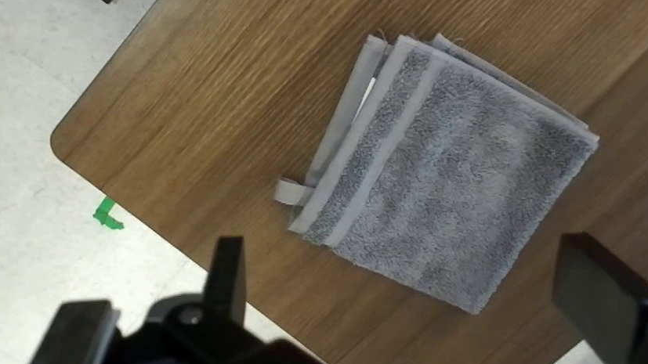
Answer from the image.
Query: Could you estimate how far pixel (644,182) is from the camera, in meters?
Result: It's about 0.456 m away.
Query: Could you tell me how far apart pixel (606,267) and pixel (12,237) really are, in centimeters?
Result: Somewhere around 124.8 cm.
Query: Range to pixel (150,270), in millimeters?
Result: 1195 mm.
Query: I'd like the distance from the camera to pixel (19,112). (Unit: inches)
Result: Pixel (19,112) sits about 42.8 in away.
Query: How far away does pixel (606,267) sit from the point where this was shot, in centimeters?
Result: About 13.5 cm.
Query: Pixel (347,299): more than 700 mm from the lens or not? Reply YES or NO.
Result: NO
